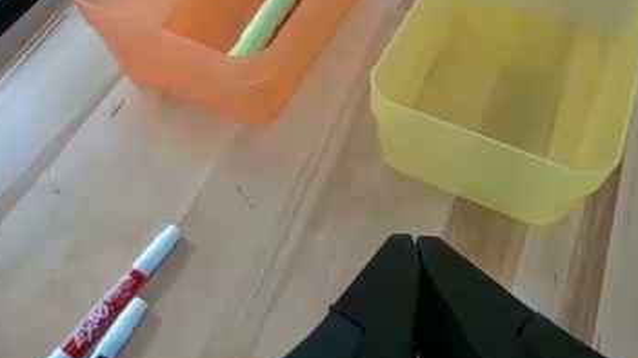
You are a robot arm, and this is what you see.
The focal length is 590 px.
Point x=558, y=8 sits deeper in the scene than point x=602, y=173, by 13.7 centimeters.
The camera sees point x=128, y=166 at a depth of 34.8 centimeters.
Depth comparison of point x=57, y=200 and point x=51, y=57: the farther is point x=51, y=57.
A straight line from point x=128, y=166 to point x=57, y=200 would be 4.1 centimeters long.
